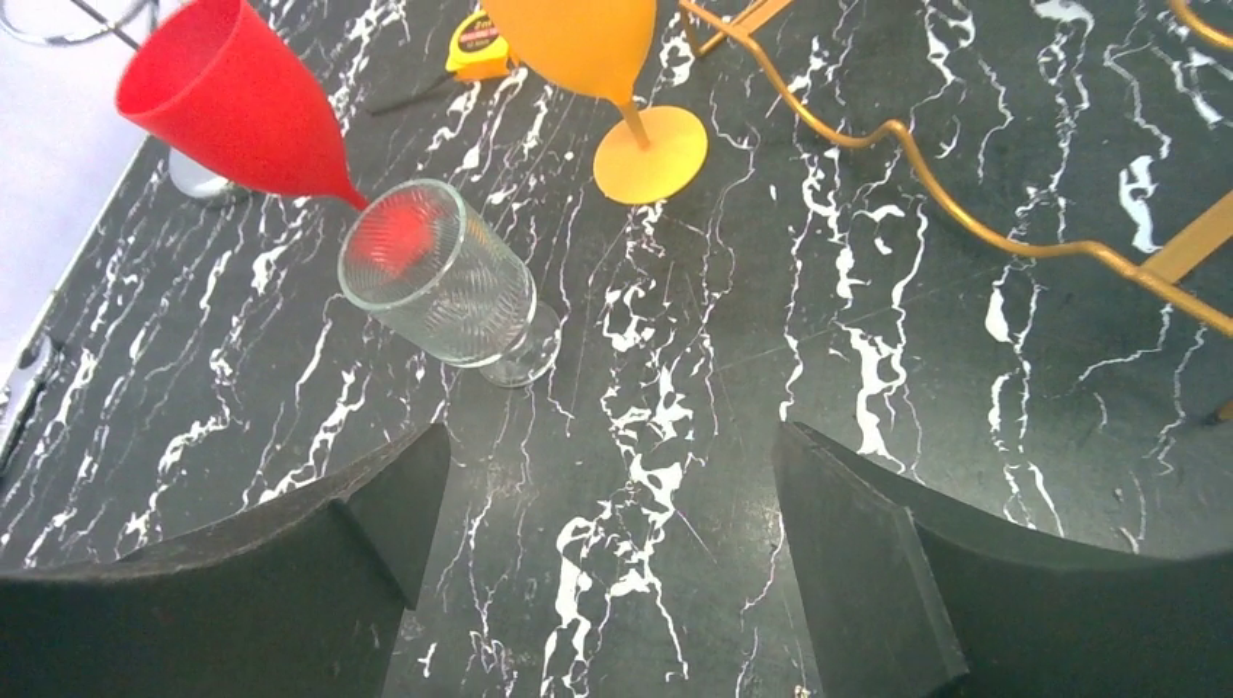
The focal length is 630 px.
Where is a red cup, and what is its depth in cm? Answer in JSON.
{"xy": [220, 90], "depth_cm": 29.6}
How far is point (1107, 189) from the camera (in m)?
0.295
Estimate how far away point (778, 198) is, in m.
0.354
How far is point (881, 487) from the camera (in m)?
0.100
